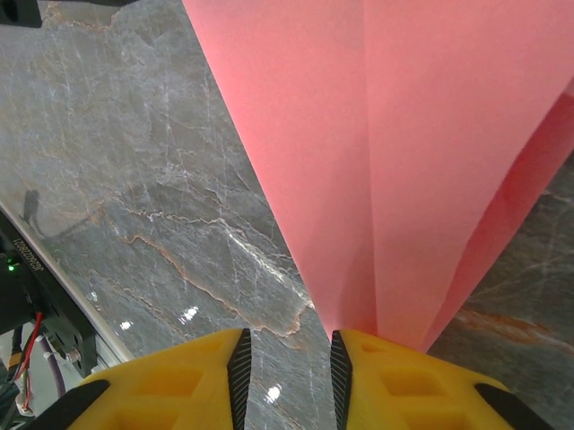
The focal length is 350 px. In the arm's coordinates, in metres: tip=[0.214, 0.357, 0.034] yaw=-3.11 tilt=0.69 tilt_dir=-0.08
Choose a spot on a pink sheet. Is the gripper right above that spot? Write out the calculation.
Pink sheet: pixel (386, 116)
Where the gripper would land: (326, 313)
Error right in the image ≈ 0.013 m
Error up in the image ≈ 0.058 m
Image right, in the arm's axes = (cos(yaw), sin(yaw)) = (cos(-3.11), sin(-3.11)) = (-1.000, -0.032)
Image up, in the arm's axes = (-sin(yaw), cos(yaw)) = (0.032, -1.000)
Move = error right * image right + error up * image up = 0.013 * (-1.000, -0.032) + 0.058 * (0.032, -1.000) = (-0.011, -0.058) m
Target = tip + move = (0.214, 0.357) + (-0.011, -0.058) = (0.203, 0.299) m
Length of the move = sqrt((-0.011)^2 + (-0.058)^2) = 0.059 m
Lined up (within 0.02 m)? 0.059 >= 0.02, so no
